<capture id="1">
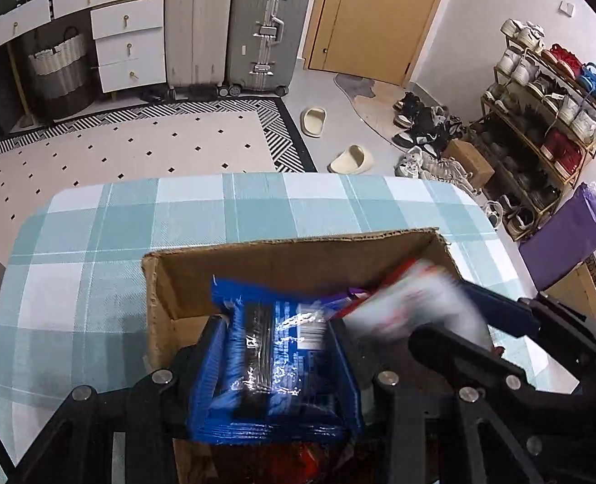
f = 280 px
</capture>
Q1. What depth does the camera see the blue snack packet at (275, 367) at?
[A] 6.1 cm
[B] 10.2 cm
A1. B

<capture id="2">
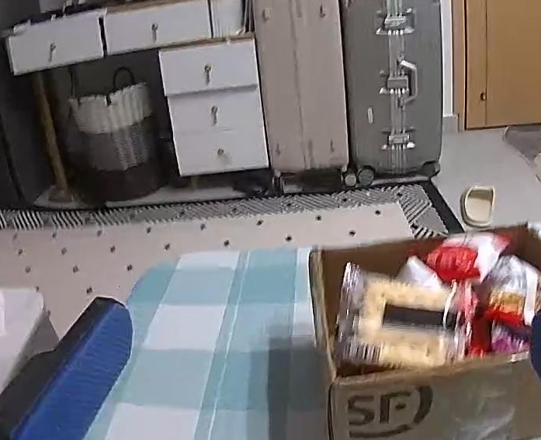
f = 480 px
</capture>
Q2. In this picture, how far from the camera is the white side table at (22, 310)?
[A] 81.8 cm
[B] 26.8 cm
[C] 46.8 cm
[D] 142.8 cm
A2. A

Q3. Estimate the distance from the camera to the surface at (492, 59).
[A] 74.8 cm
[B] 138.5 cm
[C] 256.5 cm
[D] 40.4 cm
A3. C

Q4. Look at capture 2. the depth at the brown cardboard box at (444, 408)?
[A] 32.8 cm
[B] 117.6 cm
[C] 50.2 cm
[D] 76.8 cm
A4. A

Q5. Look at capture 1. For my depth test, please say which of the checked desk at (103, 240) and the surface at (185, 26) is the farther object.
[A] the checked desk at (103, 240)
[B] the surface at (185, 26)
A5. B

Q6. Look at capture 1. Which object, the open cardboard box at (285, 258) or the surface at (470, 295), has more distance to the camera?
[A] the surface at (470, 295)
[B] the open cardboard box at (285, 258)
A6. B

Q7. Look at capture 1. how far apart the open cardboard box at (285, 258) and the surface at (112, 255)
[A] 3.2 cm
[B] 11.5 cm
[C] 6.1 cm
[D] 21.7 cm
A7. D

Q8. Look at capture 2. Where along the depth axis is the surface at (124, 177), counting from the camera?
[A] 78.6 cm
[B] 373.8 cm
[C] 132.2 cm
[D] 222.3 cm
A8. D

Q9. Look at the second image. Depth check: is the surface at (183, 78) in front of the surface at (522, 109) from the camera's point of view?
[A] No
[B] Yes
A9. B

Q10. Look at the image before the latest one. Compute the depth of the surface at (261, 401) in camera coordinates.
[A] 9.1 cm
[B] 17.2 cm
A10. A

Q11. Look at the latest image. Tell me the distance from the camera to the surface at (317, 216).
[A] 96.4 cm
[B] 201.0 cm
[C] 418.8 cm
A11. B

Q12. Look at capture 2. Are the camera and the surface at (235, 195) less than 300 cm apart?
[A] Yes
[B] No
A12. A

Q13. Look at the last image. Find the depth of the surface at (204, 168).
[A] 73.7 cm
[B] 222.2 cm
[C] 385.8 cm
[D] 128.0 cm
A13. B

